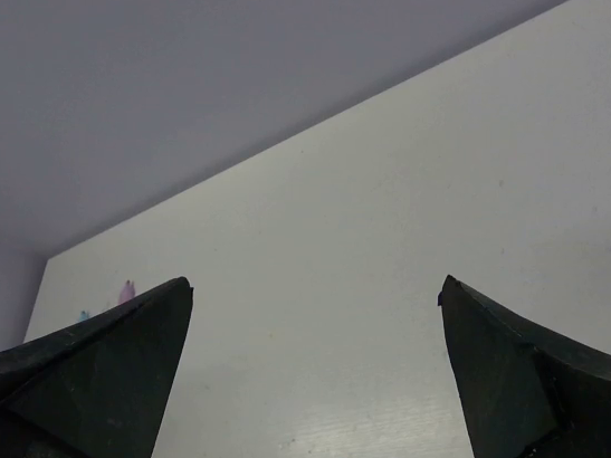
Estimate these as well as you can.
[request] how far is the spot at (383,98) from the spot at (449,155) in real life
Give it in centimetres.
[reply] 14.8
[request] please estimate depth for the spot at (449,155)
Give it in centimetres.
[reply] 48.8
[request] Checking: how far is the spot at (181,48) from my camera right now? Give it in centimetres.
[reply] 54.0
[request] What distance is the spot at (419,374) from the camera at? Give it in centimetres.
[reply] 40.2
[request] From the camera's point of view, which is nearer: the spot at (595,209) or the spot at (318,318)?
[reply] spot at (595,209)
